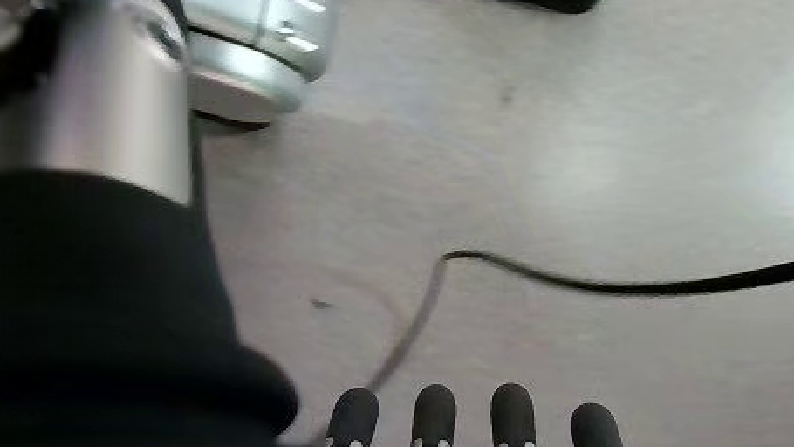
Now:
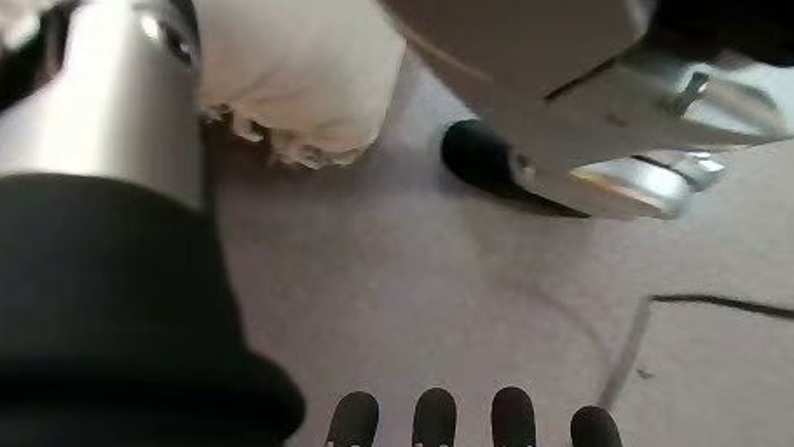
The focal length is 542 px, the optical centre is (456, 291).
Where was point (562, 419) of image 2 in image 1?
[282, 352]
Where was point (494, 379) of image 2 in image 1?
hidden
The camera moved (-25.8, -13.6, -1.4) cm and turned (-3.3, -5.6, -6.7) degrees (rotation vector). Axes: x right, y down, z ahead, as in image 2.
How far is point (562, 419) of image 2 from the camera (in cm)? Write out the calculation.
Same point in image 1: (282, 352)
Lens distortion: small
Without the rotation = (282, 352) rotated by (3.3, 5.6, 6.7) degrees = (335, 302)
Disparity in x = 335 - 562 = -227 px
Pixels from centre = 335 - 456 = -121 px
Depth = (focal length * move right - pixels from centre * move ahead) / disparity = (542 * (-25.8) - (-121) * (-1.4)) / (-227) = (-13983.6 - 169.4) / (-227) = -14153 / (-227) = 62.3 cm
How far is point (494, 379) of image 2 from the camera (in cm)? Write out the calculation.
Same point in image 1: hidden, so can't triangulate
Depth: about 61.6 cm
